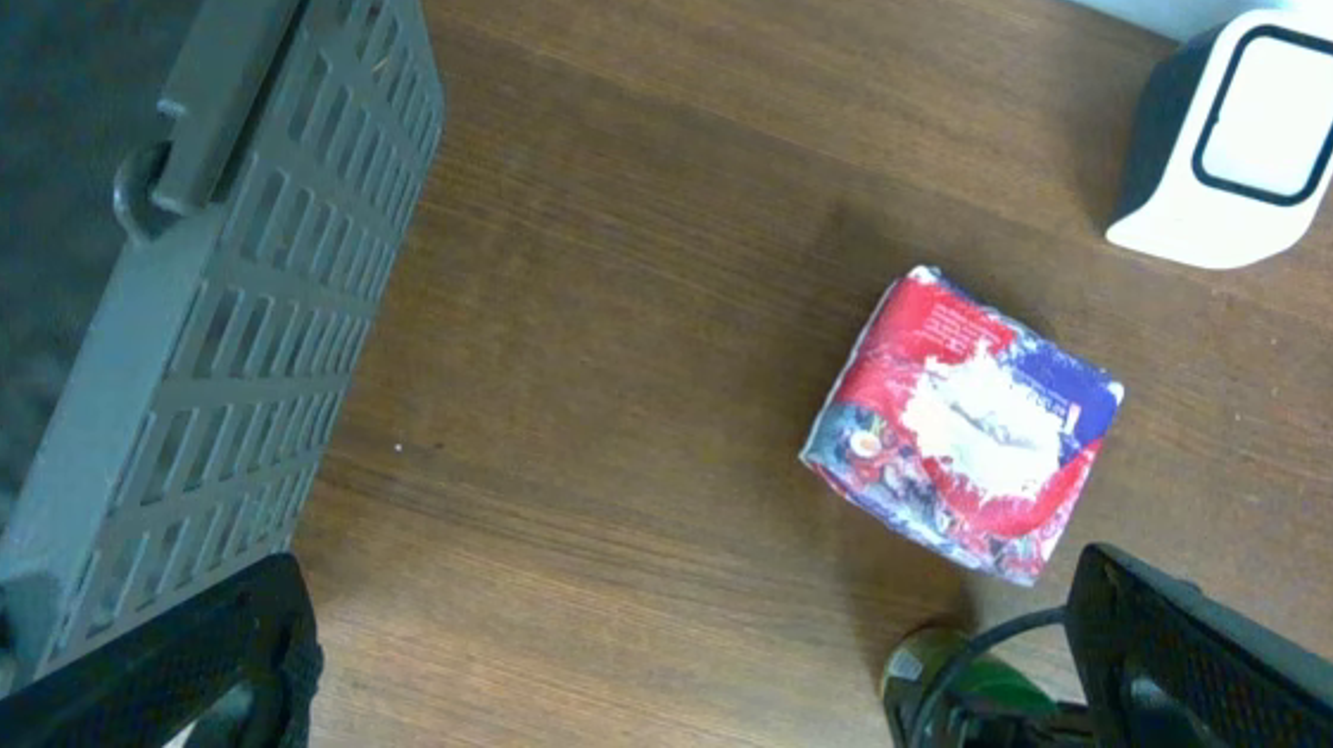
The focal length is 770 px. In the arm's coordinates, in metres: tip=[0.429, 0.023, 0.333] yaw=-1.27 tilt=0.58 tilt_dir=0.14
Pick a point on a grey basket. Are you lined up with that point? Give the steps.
Grey basket: pixel (188, 81)
Spot straight below the gripper: (633, 450)
Gap right in the image ≈ -0.105 m
Gap up in the image ≈ 0.093 m
Image right, in the arm's axes = (cos(yaw), sin(yaw)) = (cos(-1.27), sin(-1.27)) = (0.296, -0.955)
Image up, in the arm's axes = (-sin(yaw), cos(yaw)) = (0.955, 0.296)
Move = gap right · image right + gap up · image up = -0.105 · (0.296, -0.955) + 0.093 · (0.955, 0.296) = (0.058, 0.128) m
Goal = tip + move = (0.429, 0.023) + (0.058, 0.128) = (0.487, 0.151) m
Length of the move = √(0.058² + 0.128²) = 0.141 m
Lined up (within 0.02 m)? 0.141 ≥ 0.02, so no
